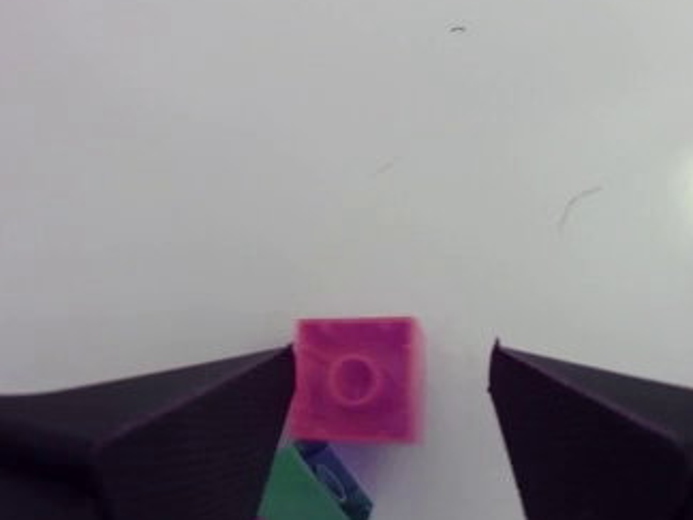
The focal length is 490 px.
(1) How wide must the gripper open to fit around the small pink brick seen at (x=360, y=354)?
Solution: About 1.3 inches across.
(2) Camera-to-small pink brick seen at (x=360, y=354) range?
Solution: About 4.7 inches from the camera.
(3) How far off is the large green brick seen at (x=313, y=506) from the small pink brick seen at (x=360, y=354)?
Solution: I get 1.6 inches.
(4) Distance of the large green brick seen at (x=313, y=506) from the lens?
Solution: Close to 4.2 inches.
